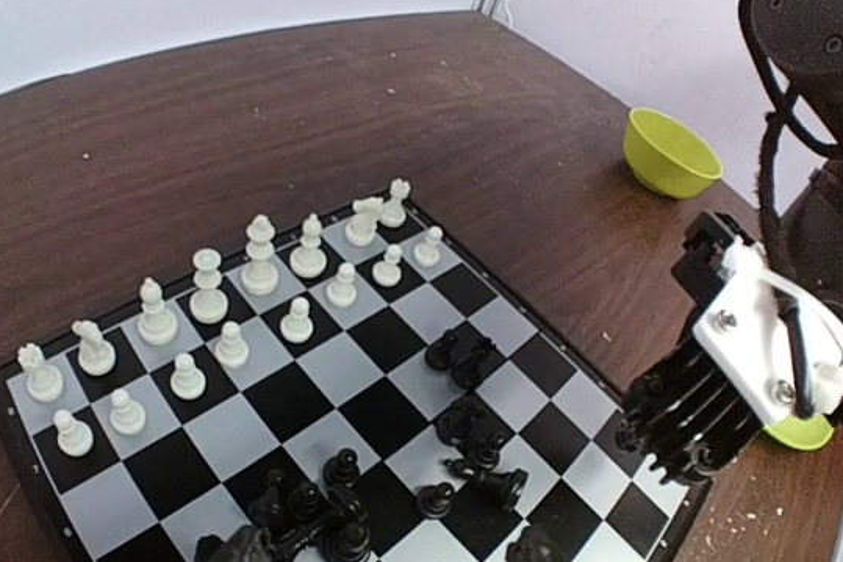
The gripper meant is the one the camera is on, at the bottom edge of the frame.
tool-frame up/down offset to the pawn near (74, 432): 0.048 metres down.
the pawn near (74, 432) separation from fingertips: 0.161 metres.
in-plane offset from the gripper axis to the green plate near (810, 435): 0.318 metres to the right; 0.143 metres down.
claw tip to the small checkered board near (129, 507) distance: 0.144 metres.
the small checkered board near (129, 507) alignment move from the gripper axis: 0.106 metres to the left; 0.073 metres down.
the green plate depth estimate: 0.296 metres.
